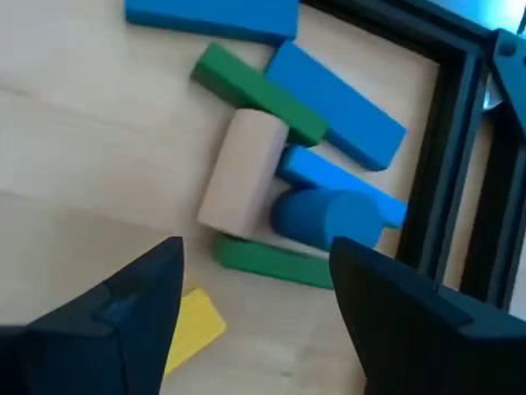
Which horizontal direction in the image must a gripper holding the black frame rail @ (449, 161) go to deliver it to the yellow block @ (189, 327), right or left?
left

To avoid crossing, the arm entering from the image's left edge should take which object, the black frame rail @ (449, 161) or the pale cylinder @ (245, 171)?
the pale cylinder

If the photo is rotated 90 degrees clockwise, which ends up farther left: the yellow block @ (189, 327) or the black frame rail @ (449, 161)?
the yellow block

